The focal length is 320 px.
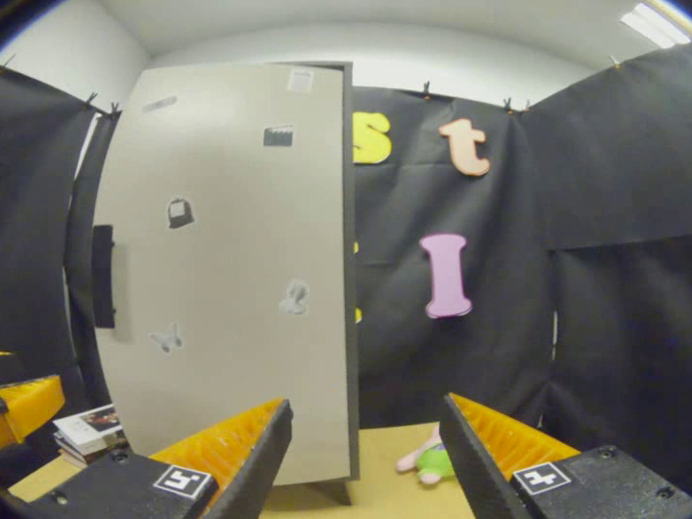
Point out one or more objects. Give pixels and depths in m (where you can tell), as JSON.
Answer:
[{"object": "cabinet door", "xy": [230, 267], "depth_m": 0.317}, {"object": "handle", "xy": [104, 277]}]

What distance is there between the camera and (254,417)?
0.384 feet

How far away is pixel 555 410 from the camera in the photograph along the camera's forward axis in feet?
2.46

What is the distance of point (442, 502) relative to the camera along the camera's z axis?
41.2cm

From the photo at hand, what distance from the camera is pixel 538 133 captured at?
87.2 centimetres

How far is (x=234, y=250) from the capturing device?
0.32m

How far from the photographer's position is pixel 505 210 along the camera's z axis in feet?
2.97

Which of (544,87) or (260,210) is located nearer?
(260,210)

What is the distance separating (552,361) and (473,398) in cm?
30.9

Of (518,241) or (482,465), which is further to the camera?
(518,241)

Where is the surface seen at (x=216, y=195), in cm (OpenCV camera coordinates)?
(-14.4, -8.3, 31.9)

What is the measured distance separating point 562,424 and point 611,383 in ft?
0.85

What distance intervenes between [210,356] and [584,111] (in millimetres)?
1178

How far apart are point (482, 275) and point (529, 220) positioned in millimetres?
274

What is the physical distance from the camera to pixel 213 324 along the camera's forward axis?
0.30 m

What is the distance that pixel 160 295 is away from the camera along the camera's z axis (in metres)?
0.29

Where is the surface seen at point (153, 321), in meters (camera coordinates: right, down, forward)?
(-0.211, 0.072, 0.284)

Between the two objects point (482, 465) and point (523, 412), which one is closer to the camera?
point (482, 465)
